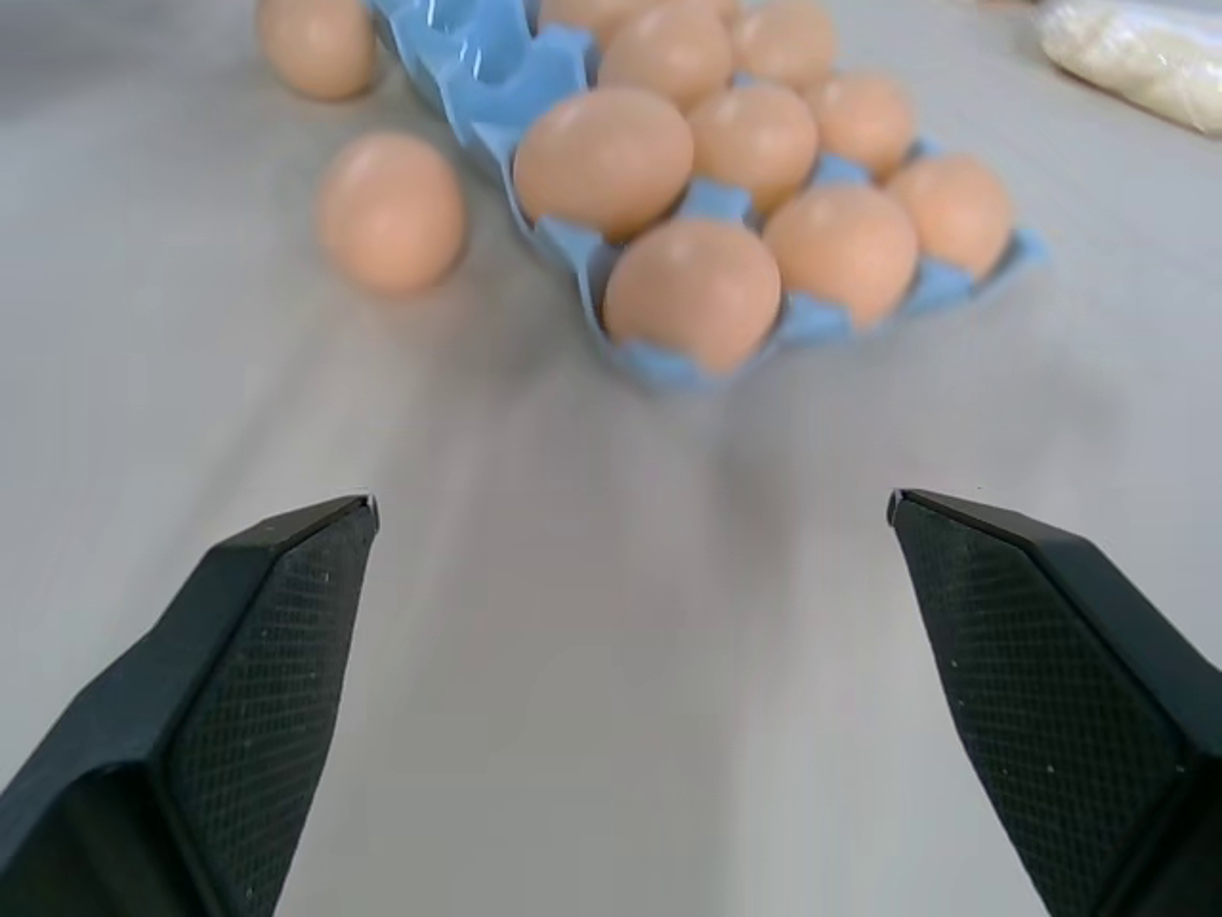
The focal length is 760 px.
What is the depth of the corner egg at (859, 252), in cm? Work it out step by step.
Actual span: about 4.0 cm
Endpoints: (779, 210), (912, 281)
Span in the image = sqrt((912 - 779)^2 + (281 - 210)^2) = 151 px
Depth = focal length * actual span / span in the image = 760 * 4.0 / 151 = 20.1 cm
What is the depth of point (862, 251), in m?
0.196
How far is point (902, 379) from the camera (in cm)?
22.5
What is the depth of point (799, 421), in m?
0.208
